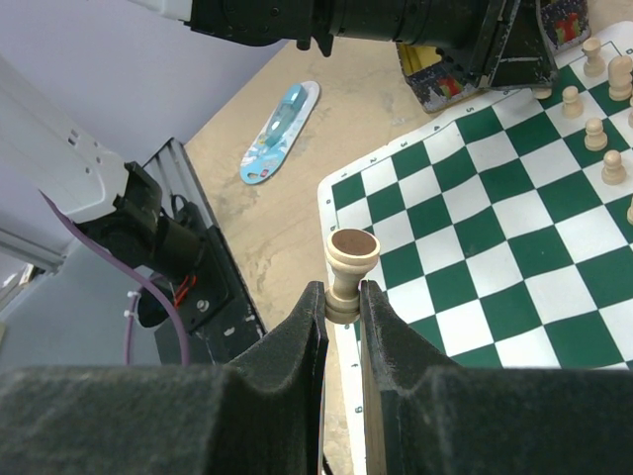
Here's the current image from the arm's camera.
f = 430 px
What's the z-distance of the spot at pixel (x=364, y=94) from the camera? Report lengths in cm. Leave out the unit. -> 52
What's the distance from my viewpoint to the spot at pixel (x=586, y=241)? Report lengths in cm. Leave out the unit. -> 30
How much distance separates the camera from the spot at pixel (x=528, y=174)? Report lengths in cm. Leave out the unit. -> 35
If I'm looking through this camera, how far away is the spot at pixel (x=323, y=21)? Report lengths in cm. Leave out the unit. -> 29
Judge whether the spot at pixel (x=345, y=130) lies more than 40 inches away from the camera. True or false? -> False.
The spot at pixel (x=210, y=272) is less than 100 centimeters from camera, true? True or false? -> True.
